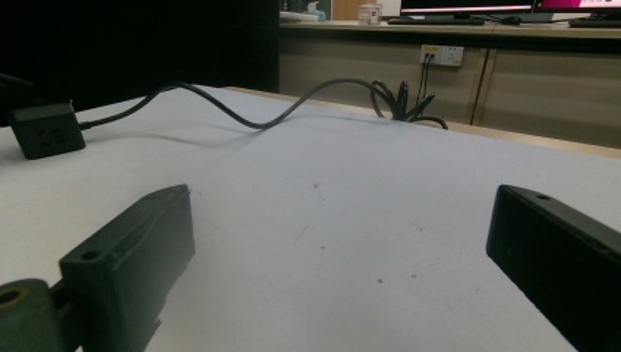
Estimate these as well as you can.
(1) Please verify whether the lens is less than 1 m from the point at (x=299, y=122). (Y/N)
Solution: Y.
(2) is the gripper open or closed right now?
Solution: The gripper is open.
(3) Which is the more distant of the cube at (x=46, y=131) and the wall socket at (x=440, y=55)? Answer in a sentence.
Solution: The wall socket is deeper.
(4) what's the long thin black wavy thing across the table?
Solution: A black cable.
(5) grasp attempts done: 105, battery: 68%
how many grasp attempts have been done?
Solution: 105 grasp attempts have been done.
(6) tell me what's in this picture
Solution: A gripper's two dark jaws over a white tabletop, with a black block and a black cable on it, and a desk with monitors in the background.
